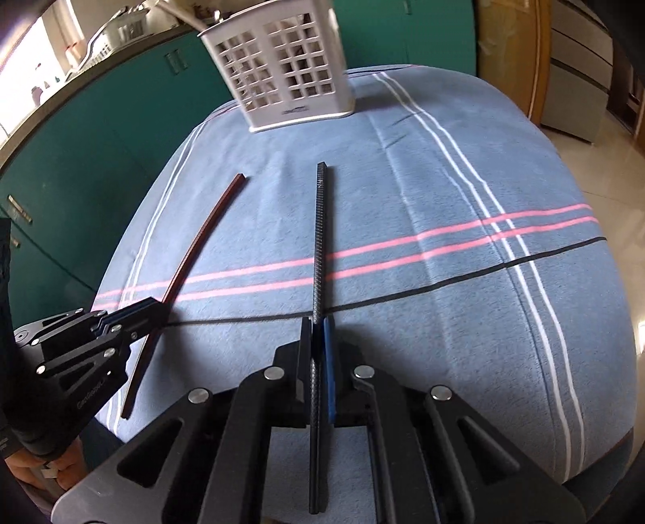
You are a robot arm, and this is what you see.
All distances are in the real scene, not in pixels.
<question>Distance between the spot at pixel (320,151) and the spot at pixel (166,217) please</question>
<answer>17.9 centimeters</answer>
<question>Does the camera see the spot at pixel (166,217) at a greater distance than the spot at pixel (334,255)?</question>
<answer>yes</answer>
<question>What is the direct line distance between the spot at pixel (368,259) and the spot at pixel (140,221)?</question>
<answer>27.8 centimeters</answer>
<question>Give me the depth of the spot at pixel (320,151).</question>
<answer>22.3 centimeters</answer>
